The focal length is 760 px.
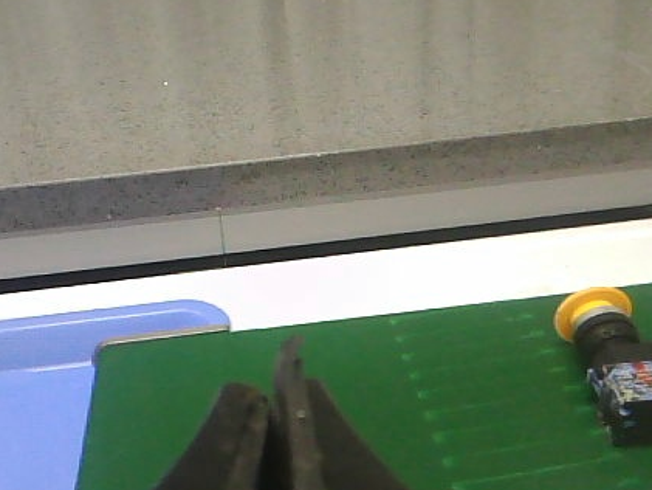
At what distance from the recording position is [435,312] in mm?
446

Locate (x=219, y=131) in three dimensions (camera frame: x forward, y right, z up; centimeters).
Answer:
(61.3, -8.6, 9.2)

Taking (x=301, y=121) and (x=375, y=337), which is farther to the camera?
(x=301, y=121)

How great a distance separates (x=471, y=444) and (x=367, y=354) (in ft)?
0.257

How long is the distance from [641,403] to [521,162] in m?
0.285

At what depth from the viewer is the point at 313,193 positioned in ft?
1.936

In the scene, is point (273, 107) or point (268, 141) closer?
point (268, 141)

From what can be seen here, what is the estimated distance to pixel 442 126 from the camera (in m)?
0.598

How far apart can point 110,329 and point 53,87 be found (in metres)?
0.309

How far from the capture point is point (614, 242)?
0.623 m

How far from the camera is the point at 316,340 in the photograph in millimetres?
428

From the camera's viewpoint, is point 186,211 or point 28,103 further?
point 28,103

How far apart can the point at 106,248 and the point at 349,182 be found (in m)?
0.197

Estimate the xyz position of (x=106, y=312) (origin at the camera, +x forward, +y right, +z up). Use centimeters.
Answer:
(51.3, -15.1, -4.6)

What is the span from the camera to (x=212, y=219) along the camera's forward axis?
59.0 centimetres

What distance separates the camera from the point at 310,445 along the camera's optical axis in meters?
0.090

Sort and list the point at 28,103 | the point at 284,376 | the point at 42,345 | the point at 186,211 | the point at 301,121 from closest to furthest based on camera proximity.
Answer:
1. the point at 284,376
2. the point at 42,345
3. the point at 186,211
4. the point at 301,121
5. the point at 28,103

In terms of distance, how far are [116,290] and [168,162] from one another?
0.358 feet

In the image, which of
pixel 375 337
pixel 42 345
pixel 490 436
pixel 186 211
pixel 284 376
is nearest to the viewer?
pixel 284 376

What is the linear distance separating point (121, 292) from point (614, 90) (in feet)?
1.392

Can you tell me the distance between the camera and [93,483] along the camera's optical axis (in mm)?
344

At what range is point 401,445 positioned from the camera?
0.362 meters

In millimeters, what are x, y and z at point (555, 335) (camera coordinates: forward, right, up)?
(424, 123, -49)
